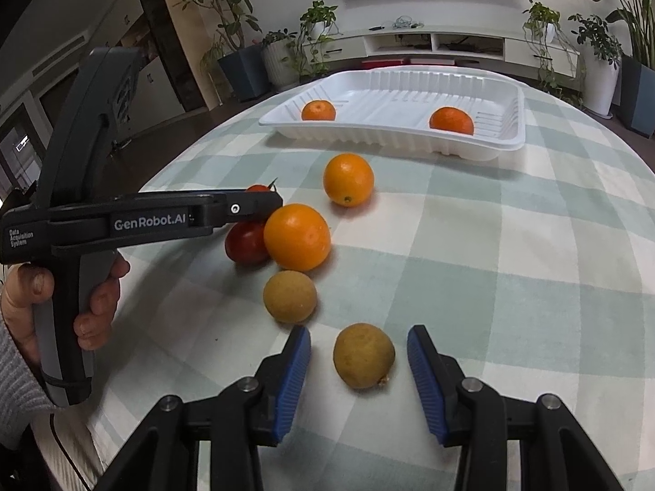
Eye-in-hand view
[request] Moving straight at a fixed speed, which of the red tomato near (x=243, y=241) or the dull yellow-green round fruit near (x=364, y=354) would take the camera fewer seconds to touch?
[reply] the dull yellow-green round fruit
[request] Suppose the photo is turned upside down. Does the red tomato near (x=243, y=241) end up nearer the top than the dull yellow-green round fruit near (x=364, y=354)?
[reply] no
